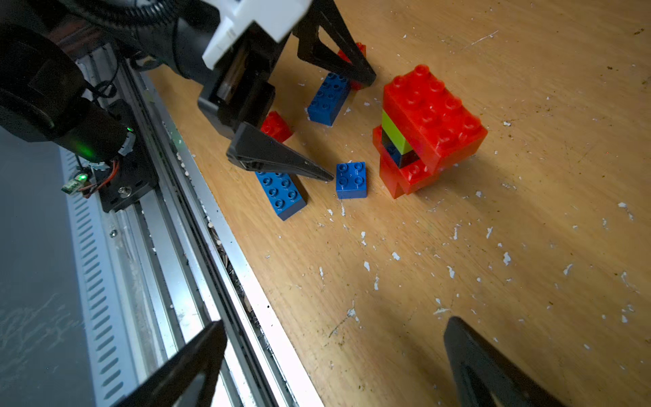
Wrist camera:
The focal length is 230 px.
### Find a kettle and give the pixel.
I don't see any kettle in this image.

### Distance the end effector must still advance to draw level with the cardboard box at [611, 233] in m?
No cardboard box in view, so I can't say.

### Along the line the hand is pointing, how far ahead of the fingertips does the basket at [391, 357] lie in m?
I can't spot any basket.

